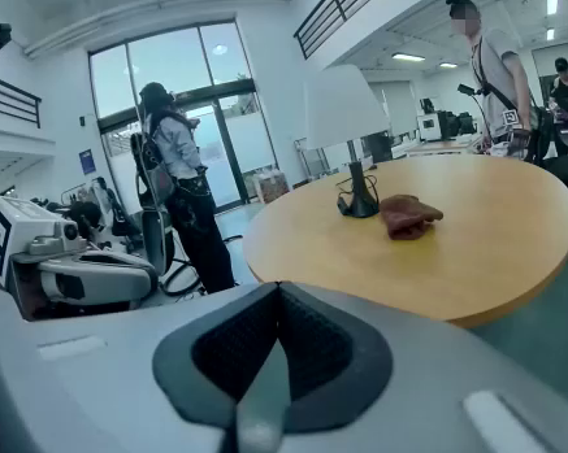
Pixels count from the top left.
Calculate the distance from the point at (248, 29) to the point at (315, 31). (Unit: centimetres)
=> ~142.9 centimetres
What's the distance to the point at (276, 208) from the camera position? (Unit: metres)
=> Its depth is about 0.760 metres.
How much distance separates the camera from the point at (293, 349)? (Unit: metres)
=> Estimated at 0.096 metres.
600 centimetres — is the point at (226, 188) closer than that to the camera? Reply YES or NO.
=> YES
